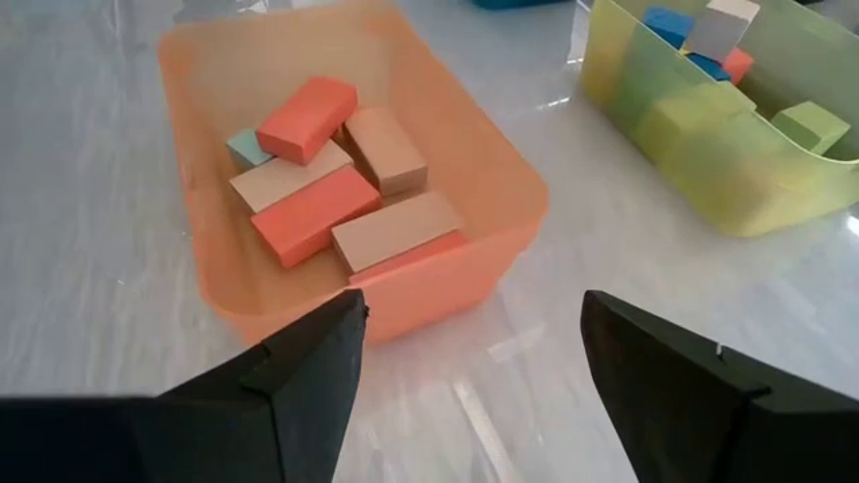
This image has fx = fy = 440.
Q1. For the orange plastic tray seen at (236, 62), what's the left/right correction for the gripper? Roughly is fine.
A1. Around 12 centimetres left.

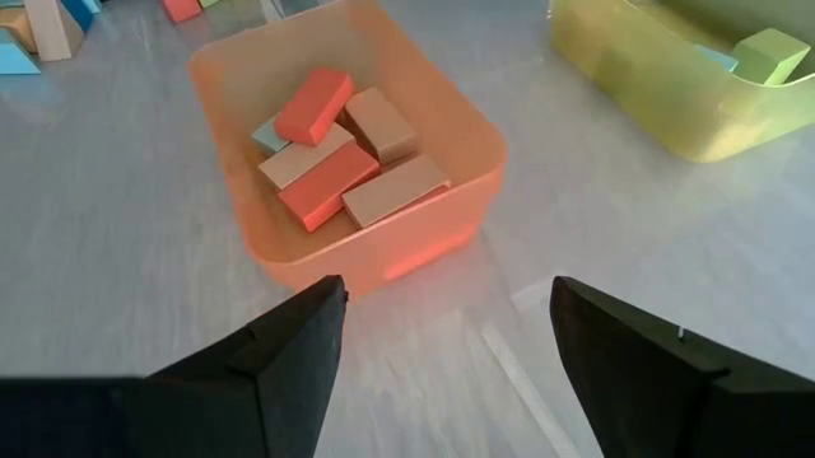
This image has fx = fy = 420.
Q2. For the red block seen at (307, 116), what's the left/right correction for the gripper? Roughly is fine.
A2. Around 8 centimetres left.

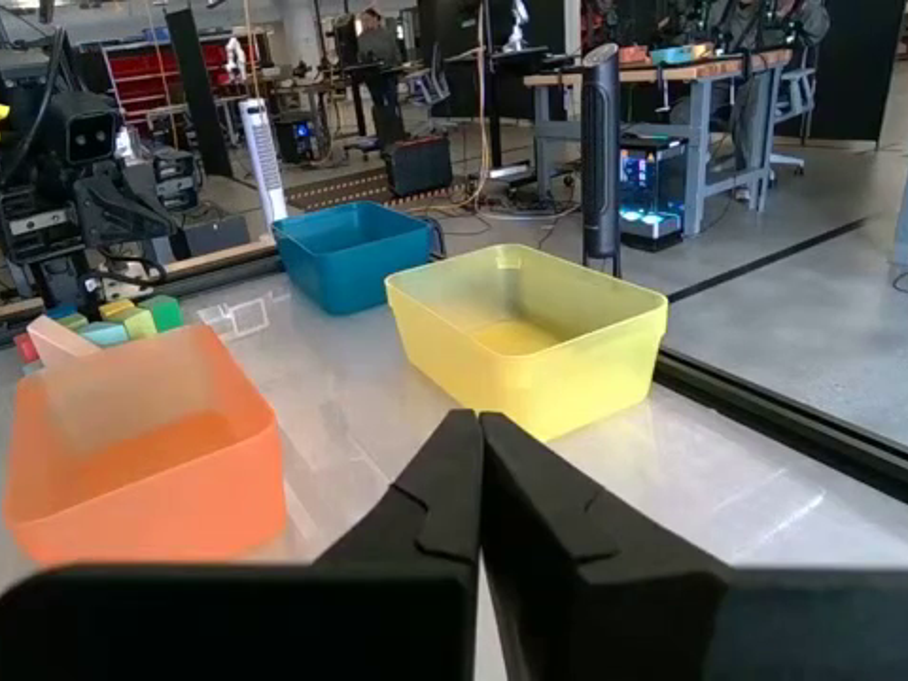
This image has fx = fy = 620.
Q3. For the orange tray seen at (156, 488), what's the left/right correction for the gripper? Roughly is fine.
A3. Around 13 centimetres left.

